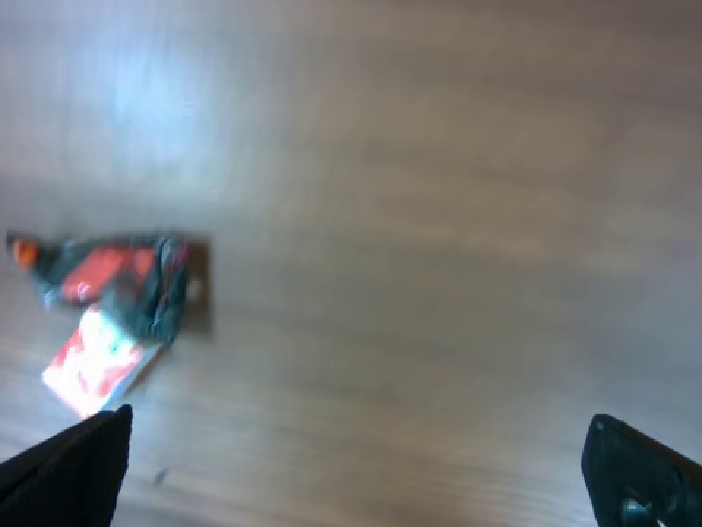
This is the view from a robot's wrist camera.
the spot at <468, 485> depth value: 351 mm
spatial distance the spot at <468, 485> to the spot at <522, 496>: 40 mm
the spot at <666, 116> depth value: 289 mm
